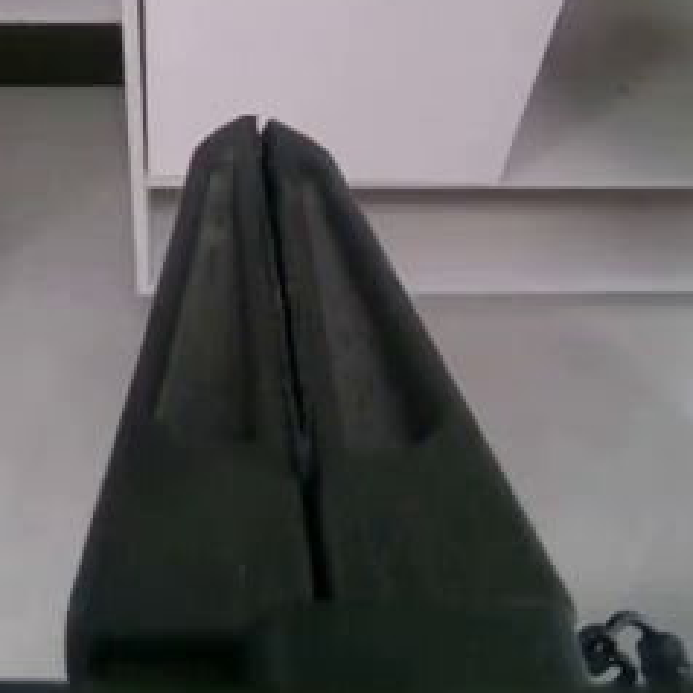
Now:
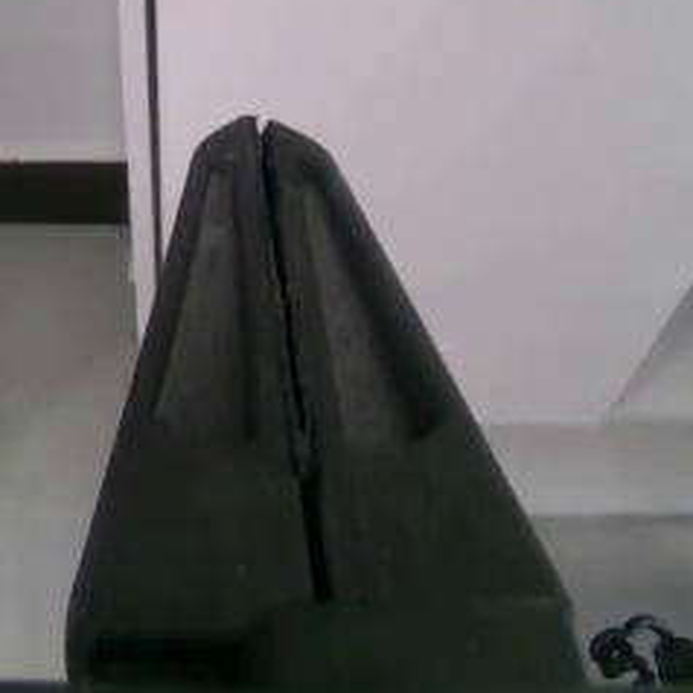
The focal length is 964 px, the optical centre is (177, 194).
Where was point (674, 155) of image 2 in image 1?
out of view
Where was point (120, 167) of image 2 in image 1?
[116, 30]
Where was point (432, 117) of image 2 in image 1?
out of view
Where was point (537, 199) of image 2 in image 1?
out of view
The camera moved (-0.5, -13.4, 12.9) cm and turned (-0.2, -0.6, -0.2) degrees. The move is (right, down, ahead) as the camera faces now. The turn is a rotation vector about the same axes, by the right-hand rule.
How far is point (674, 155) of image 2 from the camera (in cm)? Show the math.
Same point in image 1: out of view, so can't triangulate
Estimated depth ≈ 36.5 cm
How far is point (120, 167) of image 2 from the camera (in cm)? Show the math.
Same point in image 1: (116, 30)
Lens distortion: small
Corrected for the turn = (116, 30) rotated by (0.2, 0.6, 0.2) degrees = (127, 26)
Parallax in y = 26 − 167 = -141 px
Pixels from centre = 26 − 194 = -168 px
Depth = (focal length × move down − pixels from centre × move ahead) / parallax = (964 × (-13.4) − (-168) × 12.9) / (-141) = (-12917.6 − (-2167.2)) / (-141) = -10750.4 / (-141) = 76.2 cm
